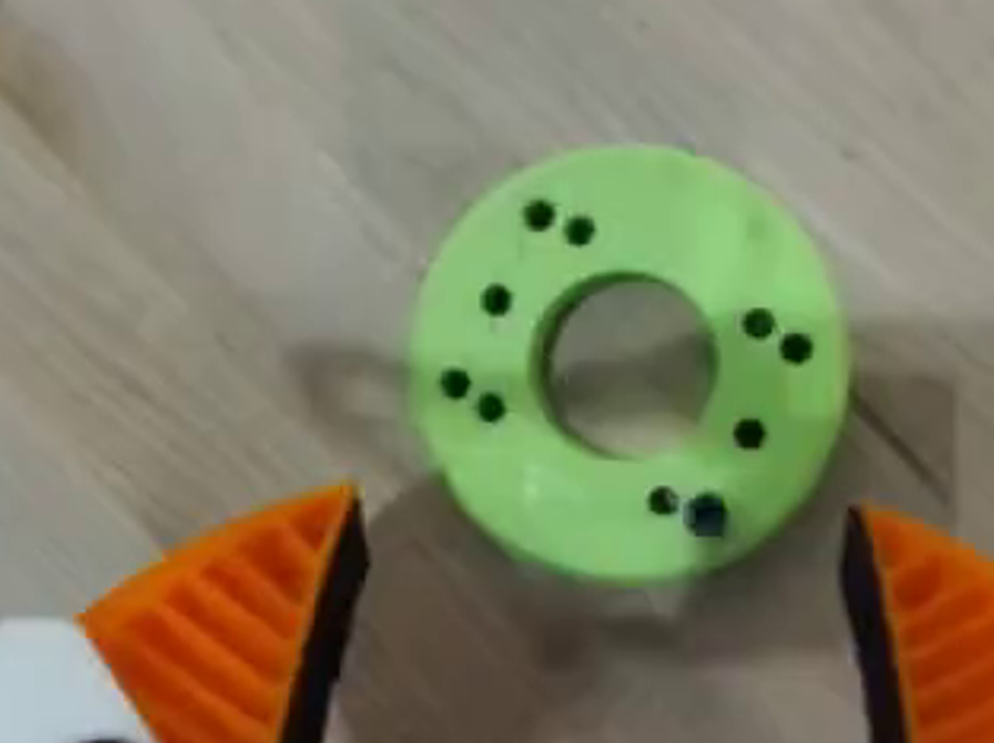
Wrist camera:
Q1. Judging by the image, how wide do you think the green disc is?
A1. 88mm

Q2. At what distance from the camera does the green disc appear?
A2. 233mm

